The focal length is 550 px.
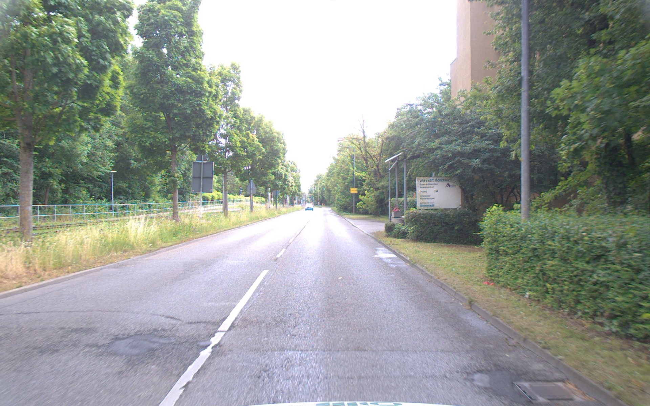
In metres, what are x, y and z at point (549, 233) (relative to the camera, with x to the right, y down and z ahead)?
(3.22, 0.47, 8.01)

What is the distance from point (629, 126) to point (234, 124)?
108 feet

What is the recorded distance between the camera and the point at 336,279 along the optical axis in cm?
1141

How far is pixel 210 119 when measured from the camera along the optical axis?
2509cm

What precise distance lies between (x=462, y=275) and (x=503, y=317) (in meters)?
3.73

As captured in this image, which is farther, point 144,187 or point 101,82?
point 144,187

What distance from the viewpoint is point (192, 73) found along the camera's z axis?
79.5 feet

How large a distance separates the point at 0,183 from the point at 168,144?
681 inches

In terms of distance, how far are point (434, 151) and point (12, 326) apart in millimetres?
18019

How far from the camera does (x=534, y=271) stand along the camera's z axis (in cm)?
847

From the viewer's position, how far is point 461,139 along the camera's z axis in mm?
18764

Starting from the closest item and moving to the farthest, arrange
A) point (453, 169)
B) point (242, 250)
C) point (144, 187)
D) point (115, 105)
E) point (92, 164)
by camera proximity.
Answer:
point (115, 105)
point (242, 250)
point (453, 169)
point (92, 164)
point (144, 187)

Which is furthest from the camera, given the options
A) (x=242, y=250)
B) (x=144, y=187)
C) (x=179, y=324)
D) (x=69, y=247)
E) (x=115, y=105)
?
(x=144, y=187)

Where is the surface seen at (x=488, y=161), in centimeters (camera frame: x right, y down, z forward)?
(548, -128, 1901)

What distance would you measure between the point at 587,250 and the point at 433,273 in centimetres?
512

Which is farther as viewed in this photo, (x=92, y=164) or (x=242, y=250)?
(x=92, y=164)

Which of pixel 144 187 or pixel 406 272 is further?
pixel 144 187

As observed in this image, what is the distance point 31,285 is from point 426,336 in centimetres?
739

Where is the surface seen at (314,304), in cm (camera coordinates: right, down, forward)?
(-25, 157, 856)

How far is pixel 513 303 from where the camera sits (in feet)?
25.6

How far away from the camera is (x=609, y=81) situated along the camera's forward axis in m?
6.39

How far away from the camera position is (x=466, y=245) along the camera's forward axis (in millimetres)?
18658

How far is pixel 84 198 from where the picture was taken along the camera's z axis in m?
50.8
